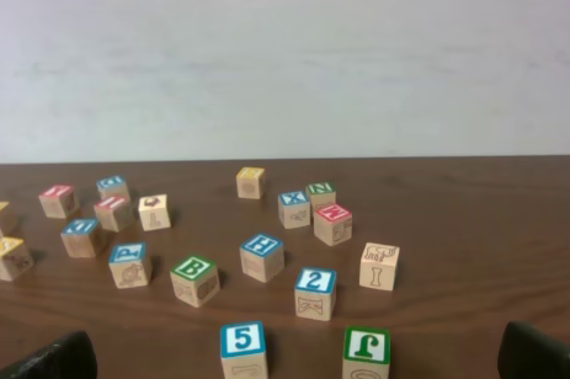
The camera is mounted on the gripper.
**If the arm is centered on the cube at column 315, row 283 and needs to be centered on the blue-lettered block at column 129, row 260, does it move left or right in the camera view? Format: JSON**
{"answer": "left"}

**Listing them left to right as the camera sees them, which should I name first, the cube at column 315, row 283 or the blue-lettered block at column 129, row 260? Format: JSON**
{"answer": "the blue-lettered block"}

